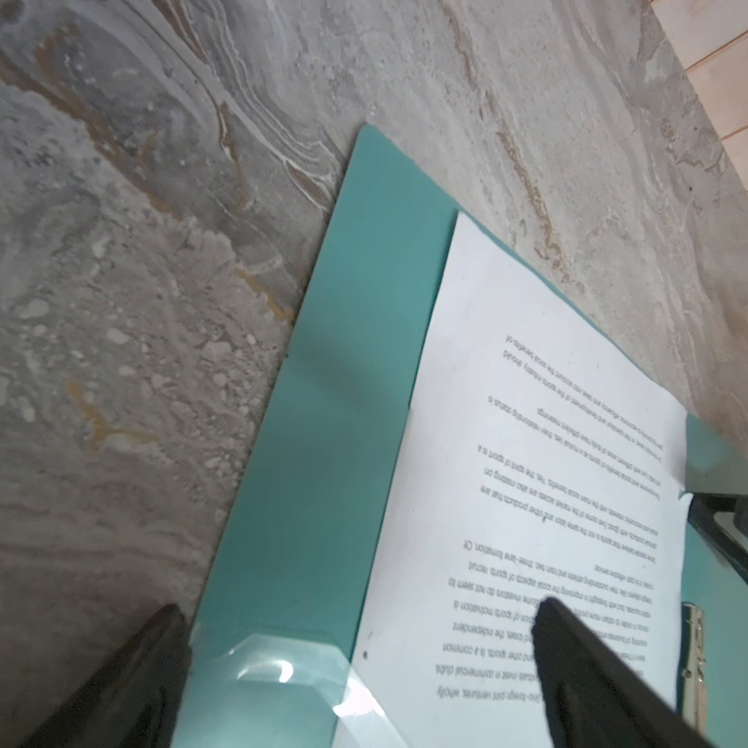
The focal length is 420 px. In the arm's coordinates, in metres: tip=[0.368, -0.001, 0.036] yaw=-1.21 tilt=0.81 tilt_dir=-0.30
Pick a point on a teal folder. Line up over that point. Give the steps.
Teal folder: at (290, 572)
Where the gripper would land: (303, 596)
Offset right in the image: about -0.004 m
Offset up in the image: about 0.007 m
Image right, in the arm's axes = (cos(yaw), sin(yaw)) = (cos(-1.21), sin(-1.21)) = (0.353, -0.936)
Image up, in the arm's axes = (-sin(yaw), cos(yaw)) = (0.936, 0.353)
Move = offset right * image right + offset up * image up = -0.004 * (0.353, -0.936) + 0.007 * (0.936, 0.353) = (0.005, 0.006) m
Target = tip + move = (0.368, -0.001) + (0.005, 0.006) = (0.373, 0.005) m
Distance to move = sqrt(0.005^2 + 0.006^2) = 0.008 m
Lined up already (within 0.02 m)? 0.008 < 0.02, so yes
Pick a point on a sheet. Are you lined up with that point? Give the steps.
Sheet: at (535, 497)
Where the gripper would land: (303, 596)
Offset right in the image: about 0.105 m
Offset up in the image: about 0.019 m
Image right, in the arm's axes = (cos(yaw), sin(yaw)) = (cos(-1.21), sin(-1.21)) = (0.353, -0.936)
Image up, in the arm's axes = (-sin(yaw), cos(yaw)) = (0.936, 0.353)
Move = offset right * image right + offset up * image up = 0.105 * (0.353, -0.936) + 0.019 * (0.936, 0.353) = (0.055, -0.092) m
Target = tip + move = (0.368, -0.001) + (0.055, -0.092) = (0.423, -0.093) m
Distance to move = sqrt(0.055^2 + (-0.092)^2) = 0.107 m
Lined up (within 0.02 m)? 0.107 >= 0.02, so no
